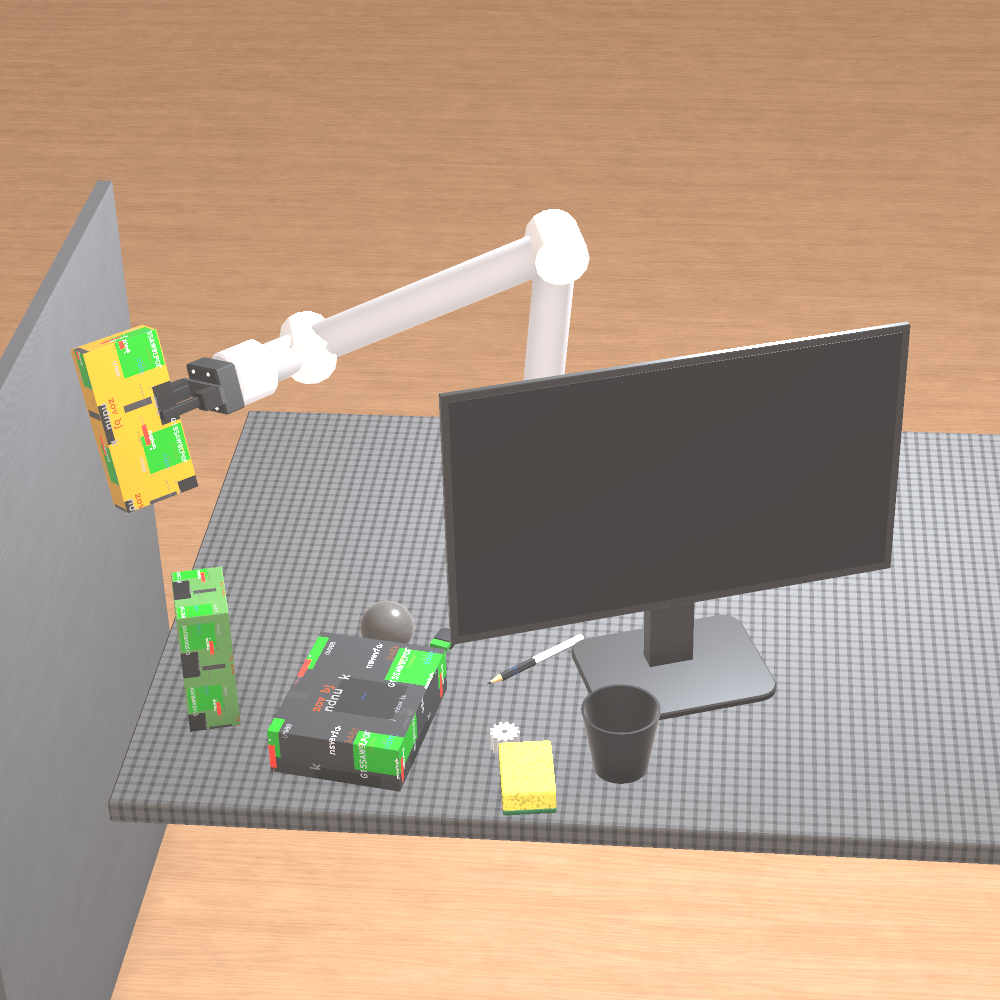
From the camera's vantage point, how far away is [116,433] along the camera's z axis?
2747 mm

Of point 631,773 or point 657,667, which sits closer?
point 631,773

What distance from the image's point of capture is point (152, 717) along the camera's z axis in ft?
9.234

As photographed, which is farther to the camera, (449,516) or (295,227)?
(295,227)

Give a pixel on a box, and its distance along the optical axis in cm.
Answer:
[205,648], 272.6 cm

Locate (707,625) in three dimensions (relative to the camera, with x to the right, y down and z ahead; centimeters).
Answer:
(25.8, 15.6, 292.3)

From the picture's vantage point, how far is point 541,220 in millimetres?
2753

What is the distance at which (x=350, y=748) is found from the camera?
8.769 ft

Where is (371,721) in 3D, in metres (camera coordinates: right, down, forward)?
(-0.148, 0.254, 2.701)

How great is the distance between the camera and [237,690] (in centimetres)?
285.4

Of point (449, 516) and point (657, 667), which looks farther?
point (657, 667)

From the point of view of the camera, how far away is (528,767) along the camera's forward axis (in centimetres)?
267.2

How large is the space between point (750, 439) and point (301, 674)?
0.596 m

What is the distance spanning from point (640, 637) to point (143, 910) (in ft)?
3.403

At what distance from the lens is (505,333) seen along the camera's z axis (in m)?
4.940

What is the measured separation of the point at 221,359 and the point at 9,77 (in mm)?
3545

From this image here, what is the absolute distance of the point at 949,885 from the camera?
352.2 centimetres

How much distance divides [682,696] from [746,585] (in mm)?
153
